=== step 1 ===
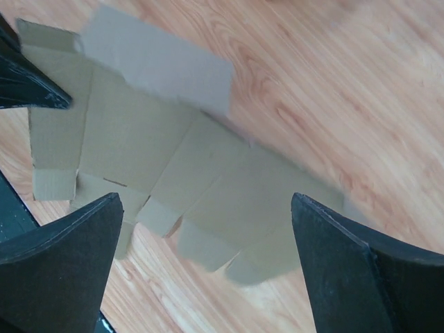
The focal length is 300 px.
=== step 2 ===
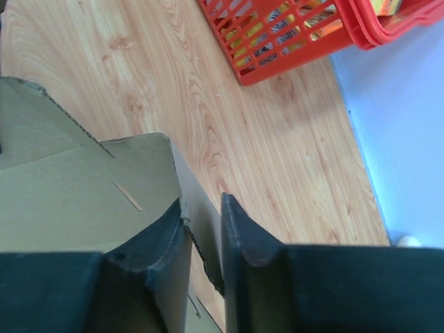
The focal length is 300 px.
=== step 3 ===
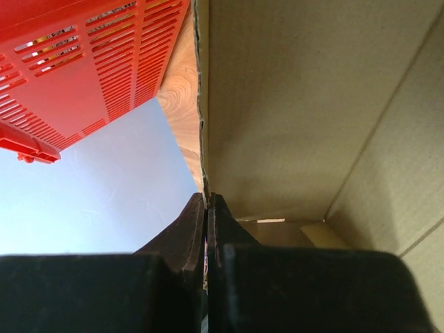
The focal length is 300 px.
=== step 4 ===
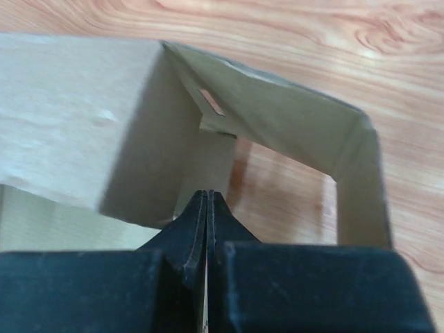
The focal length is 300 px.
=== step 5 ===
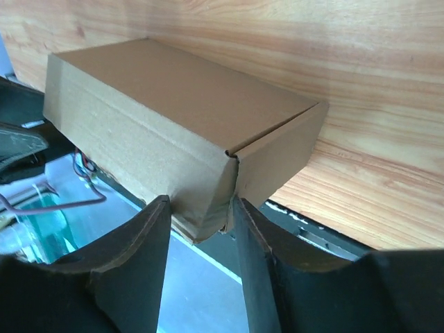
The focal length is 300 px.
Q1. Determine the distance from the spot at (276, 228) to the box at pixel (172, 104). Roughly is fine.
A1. 9cm

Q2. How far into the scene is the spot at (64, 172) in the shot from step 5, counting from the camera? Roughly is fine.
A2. 63cm

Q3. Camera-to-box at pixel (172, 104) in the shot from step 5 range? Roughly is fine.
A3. 16cm

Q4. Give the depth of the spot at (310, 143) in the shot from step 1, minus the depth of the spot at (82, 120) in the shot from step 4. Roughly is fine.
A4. 33cm

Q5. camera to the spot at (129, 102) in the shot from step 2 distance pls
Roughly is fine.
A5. 39cm

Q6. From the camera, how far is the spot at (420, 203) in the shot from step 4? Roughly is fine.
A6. 16cm

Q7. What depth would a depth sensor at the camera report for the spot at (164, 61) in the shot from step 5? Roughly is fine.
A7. 22cm

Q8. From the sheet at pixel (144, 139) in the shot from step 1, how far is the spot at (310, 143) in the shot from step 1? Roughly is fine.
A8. 23cm

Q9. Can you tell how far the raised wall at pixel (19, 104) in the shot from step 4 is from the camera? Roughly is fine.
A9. 8cm

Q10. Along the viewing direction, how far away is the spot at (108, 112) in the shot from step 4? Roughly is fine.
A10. 8cm

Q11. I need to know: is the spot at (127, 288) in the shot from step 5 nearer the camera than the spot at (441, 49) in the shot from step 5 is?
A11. Yes

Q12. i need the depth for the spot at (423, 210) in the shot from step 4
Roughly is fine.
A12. 16cm

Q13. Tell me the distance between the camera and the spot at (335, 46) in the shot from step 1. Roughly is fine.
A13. 43cm

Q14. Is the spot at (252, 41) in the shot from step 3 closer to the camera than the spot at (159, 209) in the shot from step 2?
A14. Yes

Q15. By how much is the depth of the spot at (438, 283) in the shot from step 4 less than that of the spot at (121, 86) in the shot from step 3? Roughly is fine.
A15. 22cm

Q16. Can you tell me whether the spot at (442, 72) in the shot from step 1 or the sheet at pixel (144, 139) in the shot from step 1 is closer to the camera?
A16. The sheet at pixel (144, 139) in the shot from step 1

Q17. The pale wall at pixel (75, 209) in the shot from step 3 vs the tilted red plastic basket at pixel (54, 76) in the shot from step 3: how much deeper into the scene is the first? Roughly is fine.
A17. 39cm

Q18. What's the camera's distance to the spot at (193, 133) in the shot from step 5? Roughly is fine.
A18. 13cm

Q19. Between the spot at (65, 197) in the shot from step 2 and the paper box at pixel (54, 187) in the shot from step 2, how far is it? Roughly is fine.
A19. 1cm

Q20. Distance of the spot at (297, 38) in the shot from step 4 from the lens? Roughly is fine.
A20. 17cm

